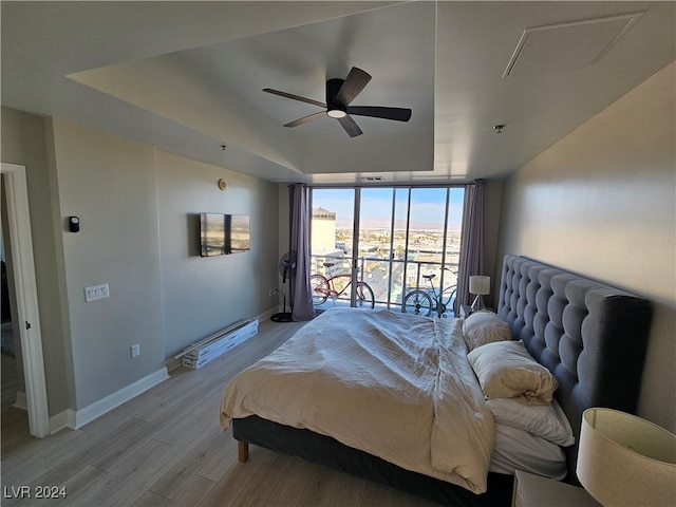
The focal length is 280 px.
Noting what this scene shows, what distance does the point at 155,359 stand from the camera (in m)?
2.97

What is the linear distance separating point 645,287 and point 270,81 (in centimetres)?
270

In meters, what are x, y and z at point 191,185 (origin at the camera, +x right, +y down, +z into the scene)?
(-1.75, -0.81, 3.39)

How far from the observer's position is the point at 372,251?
524 centimetres

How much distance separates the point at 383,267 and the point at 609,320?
4020 millimetres

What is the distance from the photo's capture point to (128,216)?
261 cm

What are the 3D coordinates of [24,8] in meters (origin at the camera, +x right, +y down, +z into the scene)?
(-1.13, -0.88, 1.03)

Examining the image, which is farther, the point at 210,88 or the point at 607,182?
the point at 210,88

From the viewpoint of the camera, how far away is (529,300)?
228 centimetres

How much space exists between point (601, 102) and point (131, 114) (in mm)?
2885

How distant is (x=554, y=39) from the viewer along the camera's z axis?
0.98 meters

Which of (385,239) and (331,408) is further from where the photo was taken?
(385,239)

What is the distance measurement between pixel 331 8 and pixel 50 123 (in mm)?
2331

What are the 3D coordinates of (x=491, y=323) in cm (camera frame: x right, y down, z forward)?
(135, 62, 250)

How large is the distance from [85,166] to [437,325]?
347cm

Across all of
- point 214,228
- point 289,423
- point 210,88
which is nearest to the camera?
point 289,423

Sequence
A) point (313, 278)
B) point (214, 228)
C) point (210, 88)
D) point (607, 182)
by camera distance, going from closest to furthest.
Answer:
point (607, 182), point (210, 88), point (214, 228), point (313, 278)

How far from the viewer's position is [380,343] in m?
2.51

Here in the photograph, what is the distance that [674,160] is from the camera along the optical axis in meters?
1.11

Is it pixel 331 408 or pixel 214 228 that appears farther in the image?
pixel 214 228

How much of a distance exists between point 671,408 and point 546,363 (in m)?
0.77

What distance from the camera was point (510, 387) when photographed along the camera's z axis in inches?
65.5

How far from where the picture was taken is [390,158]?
148 inches
